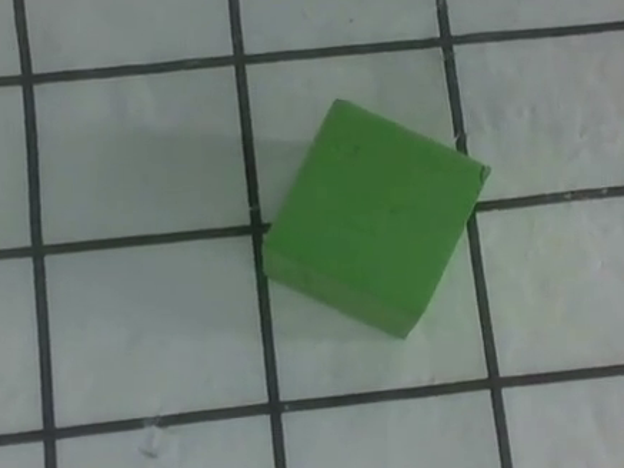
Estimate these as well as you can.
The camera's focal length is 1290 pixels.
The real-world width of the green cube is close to 0.034 meters.
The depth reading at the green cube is 0.254 meters.
